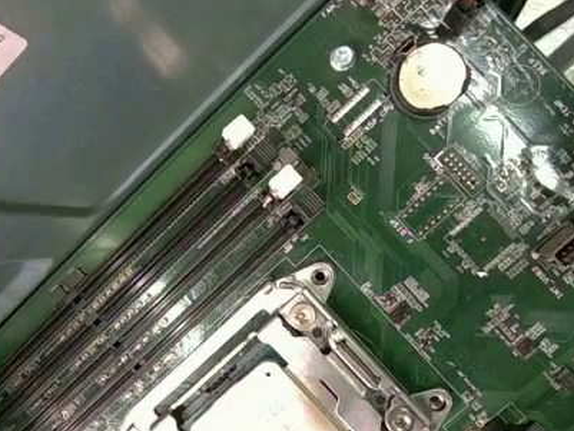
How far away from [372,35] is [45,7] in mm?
123

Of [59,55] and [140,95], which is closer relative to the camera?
[59,55]

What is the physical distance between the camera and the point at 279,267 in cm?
18.7

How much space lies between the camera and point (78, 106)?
117 millimetres

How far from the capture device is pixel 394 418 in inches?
6.97

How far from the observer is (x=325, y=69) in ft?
0.616

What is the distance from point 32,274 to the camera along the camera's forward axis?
0.605 feet

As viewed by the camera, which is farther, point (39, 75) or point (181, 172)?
point (181, 172)

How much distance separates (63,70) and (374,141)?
109mm

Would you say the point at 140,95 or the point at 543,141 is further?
the point at 543,141

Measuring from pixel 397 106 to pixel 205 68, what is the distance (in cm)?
6.4

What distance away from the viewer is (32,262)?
175 millimetres

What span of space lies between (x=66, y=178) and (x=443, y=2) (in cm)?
12.6

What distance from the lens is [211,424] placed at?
17.9 centimetres

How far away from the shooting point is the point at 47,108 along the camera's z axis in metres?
0.107

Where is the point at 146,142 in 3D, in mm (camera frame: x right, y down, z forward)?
(-42, -21, 167)

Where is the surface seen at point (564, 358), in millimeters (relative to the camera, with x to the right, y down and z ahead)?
(88, 46, 184)

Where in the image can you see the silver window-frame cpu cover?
[351, 377]
